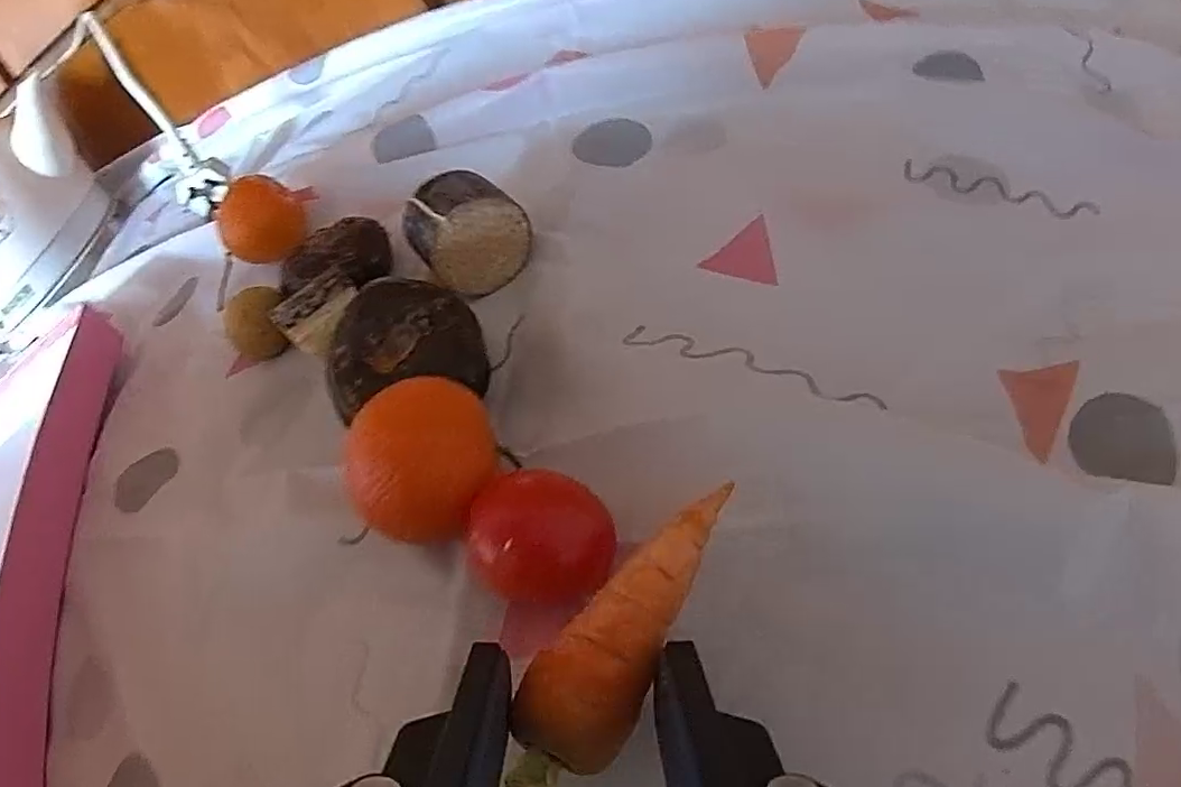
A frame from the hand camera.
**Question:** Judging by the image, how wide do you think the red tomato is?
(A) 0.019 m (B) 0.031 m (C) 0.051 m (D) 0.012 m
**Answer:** (B) 0.031 m

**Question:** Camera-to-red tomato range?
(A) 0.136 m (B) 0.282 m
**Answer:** (A) 0.136 m

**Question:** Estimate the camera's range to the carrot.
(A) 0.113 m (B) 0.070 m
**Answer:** (A) 0.113 m

